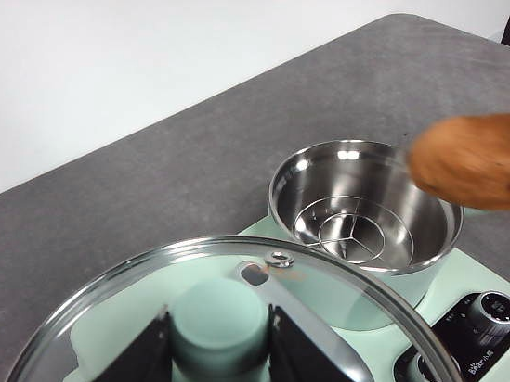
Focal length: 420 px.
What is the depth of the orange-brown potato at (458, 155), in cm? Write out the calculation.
Actual size ≈ 7.3 cm
Opposite edges: (458, 117), (458, 203)
Size in pixels = 203 − 117 = 86 px
Depth = focal length × actual size ÷ size in pixels = 420 × 7.3 ÷ 86 = 35.7 cm
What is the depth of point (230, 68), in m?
0.733
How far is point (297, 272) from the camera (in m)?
0.192
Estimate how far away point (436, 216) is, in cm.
36.4
